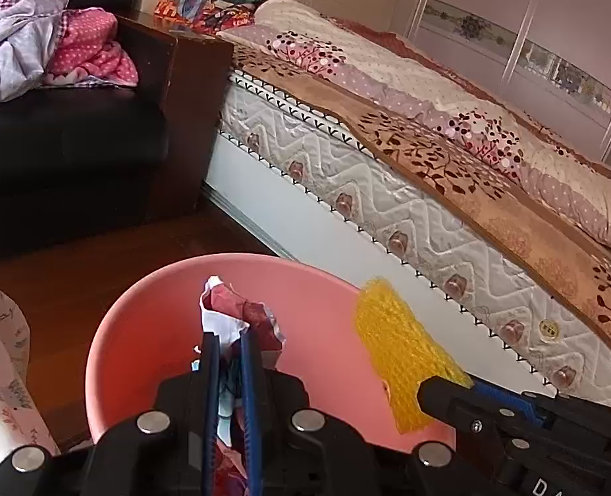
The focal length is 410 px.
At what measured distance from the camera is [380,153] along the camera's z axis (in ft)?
2.654

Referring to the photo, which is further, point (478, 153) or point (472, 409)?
point (478, 153)

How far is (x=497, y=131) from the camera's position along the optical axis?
3.131ft

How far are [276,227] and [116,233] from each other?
443mm

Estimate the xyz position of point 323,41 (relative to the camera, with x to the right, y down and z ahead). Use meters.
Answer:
(0.078, -0.644, 1.158)

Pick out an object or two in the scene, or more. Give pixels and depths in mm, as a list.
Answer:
- bed (427,148): 862 mm
- pink plastic basin (156,323): 262 mm
- black armchair (37,112): 701 mm

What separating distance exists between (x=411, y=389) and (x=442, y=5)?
325.9 centimetres

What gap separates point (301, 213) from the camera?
101.7cm

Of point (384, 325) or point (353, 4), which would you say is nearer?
point (384, 325)

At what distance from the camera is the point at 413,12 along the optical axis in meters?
2.636

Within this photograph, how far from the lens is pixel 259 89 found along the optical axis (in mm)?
982

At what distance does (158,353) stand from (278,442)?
23.1 centimetres

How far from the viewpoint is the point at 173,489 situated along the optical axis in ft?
0.205

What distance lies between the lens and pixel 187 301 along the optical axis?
279mm

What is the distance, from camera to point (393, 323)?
203mm

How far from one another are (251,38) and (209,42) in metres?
0.343

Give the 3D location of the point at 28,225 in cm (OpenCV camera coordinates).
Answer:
(-63.6, -5.1, 78.1)

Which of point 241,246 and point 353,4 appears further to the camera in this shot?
point 353,4
